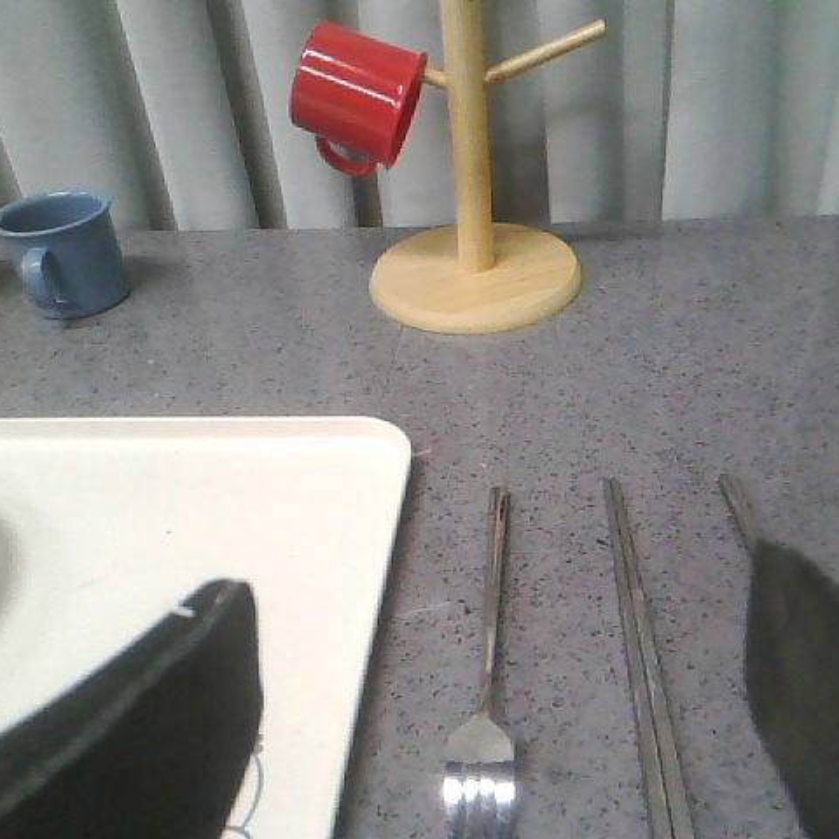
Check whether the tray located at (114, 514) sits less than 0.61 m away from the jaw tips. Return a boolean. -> True
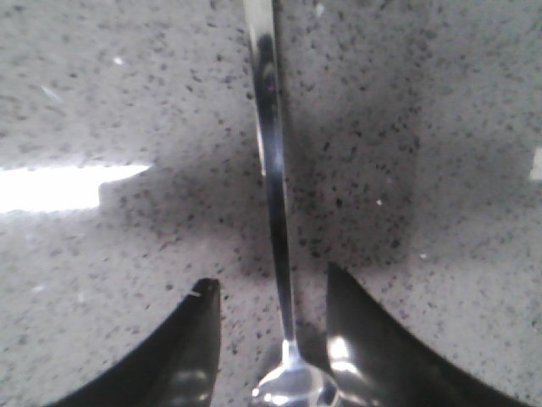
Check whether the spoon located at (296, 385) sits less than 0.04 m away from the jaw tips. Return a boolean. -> False
